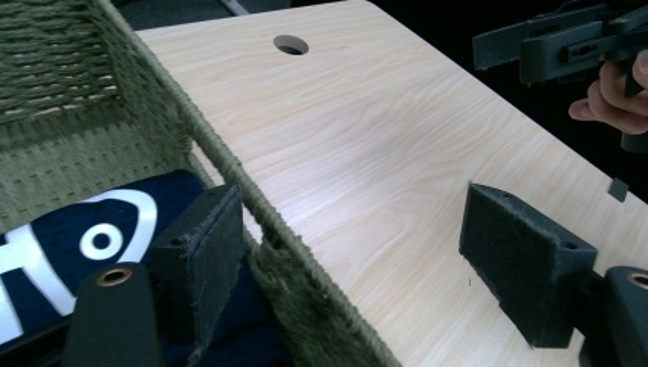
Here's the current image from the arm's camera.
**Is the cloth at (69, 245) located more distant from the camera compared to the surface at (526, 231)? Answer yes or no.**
Yes.

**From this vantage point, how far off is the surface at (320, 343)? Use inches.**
6.4 inches.

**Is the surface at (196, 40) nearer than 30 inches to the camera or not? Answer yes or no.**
Yes.

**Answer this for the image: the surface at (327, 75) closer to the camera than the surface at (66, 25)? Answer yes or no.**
No.

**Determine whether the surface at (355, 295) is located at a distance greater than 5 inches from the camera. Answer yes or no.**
Yes.

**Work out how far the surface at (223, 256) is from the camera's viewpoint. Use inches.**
3.3 inches.

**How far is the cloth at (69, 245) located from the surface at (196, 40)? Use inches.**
12.4 inches.

